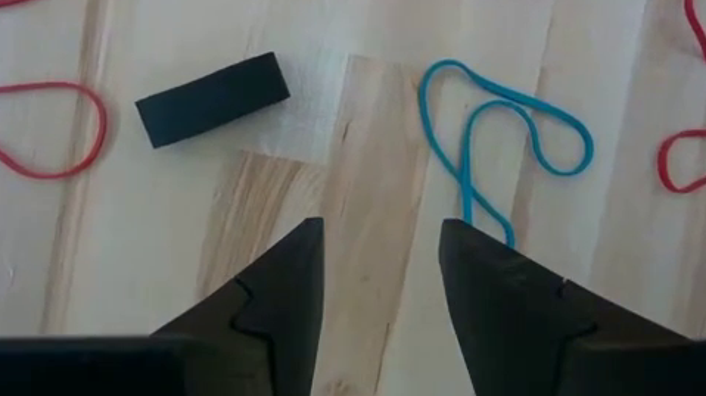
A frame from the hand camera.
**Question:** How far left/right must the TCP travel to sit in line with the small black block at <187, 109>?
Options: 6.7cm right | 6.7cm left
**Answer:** 6.7cm left

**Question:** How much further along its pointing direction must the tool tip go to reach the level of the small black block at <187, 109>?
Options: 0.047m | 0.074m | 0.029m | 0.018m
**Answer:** 0.074m

